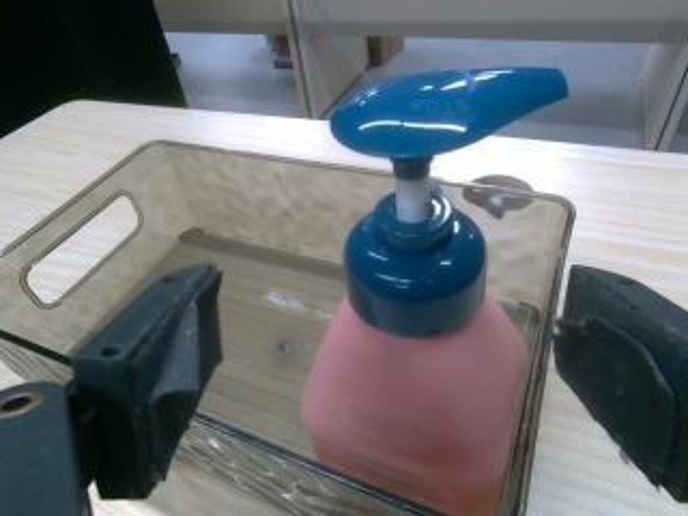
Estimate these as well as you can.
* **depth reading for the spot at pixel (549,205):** 8.8 inches
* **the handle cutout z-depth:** 13.9 inches
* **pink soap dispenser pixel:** (418,355)
